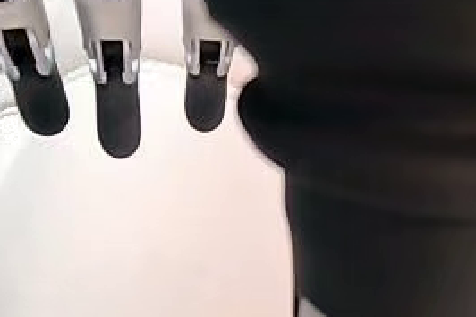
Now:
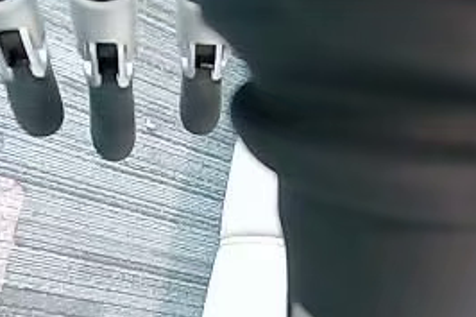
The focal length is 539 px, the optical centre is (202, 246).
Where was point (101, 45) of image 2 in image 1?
on the gripper
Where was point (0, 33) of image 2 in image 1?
on the gripper
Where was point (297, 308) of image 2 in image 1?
on the gripper
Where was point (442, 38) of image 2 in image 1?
on the gripper
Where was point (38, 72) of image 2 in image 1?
on the gripper
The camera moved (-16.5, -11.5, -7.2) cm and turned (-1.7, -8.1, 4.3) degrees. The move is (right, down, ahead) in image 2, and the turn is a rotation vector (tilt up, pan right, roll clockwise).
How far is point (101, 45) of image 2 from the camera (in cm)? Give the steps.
Match in image 1: it moves with the camera, so can't triangulate
Depth ≈ 15.4 cm
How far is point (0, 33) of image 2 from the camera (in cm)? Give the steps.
Match in image 1: it moves with the camera, so can't triangulate
Depth ≈ 13.9 cm
